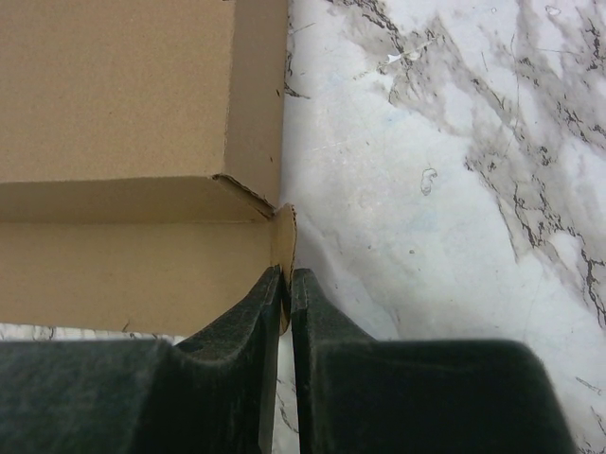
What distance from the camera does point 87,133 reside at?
12.7cm

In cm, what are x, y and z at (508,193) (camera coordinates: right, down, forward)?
(8.6, -1.5, 15.6)

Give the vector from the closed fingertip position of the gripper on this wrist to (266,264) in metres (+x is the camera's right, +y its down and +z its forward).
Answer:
(-0.011, -0.002, 0.023)

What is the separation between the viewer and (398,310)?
0.522 feet

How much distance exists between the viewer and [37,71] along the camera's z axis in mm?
136

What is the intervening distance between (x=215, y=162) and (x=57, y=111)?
2.61 inches

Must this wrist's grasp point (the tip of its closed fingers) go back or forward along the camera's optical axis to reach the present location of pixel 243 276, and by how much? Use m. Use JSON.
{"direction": "forward", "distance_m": 0.025}

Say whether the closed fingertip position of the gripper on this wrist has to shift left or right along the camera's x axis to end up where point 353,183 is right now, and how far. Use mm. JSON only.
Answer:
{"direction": "right", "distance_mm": 29}

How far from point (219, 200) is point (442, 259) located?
9.6cm

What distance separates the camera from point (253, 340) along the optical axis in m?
0.078

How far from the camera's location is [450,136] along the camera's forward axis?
0.165 metres

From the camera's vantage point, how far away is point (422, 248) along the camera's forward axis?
161 mm

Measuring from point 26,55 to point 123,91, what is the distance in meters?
0.047

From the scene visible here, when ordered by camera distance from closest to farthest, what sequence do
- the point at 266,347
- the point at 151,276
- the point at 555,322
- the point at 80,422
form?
the point at 80,422 < the point at 266,347 < the point at 555,322 < the point at 151,276

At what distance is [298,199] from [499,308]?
98 mm

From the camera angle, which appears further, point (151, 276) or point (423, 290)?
point (151, 276)

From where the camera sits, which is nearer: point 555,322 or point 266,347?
point 266,347

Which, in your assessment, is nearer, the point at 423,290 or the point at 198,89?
the point at 198,89

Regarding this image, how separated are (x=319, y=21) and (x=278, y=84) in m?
0.043

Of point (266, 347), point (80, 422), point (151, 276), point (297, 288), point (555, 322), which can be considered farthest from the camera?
point (151, 276)

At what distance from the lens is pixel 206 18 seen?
12.5cm

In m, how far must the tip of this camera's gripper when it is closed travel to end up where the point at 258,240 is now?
0.031

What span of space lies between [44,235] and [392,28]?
0.679ft

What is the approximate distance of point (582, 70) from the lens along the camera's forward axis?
0.515 ft

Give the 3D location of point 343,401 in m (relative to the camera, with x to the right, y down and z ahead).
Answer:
(0.003, 0.015, 0.031)

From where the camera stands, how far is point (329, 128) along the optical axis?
0.177 meters

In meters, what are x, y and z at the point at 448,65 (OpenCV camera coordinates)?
(0.066, -0.075, 0.169)
